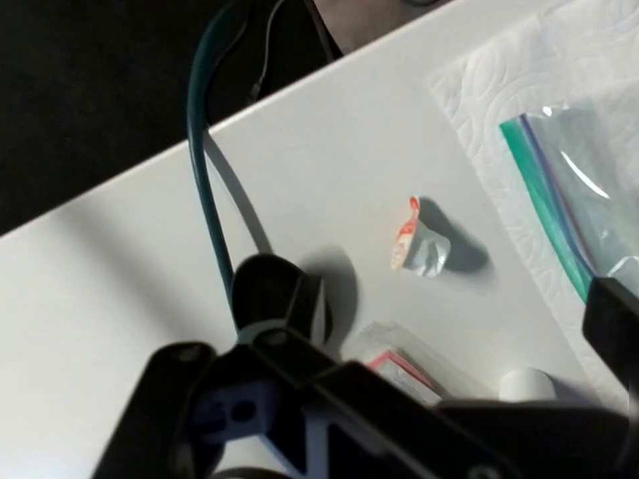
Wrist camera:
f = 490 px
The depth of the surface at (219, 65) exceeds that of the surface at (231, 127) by 93 centimeters.
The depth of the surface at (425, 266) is 28 centimeters.
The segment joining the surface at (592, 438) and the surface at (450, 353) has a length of 27 centimeters.
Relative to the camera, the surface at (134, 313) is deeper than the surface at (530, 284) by 12 centimeters.
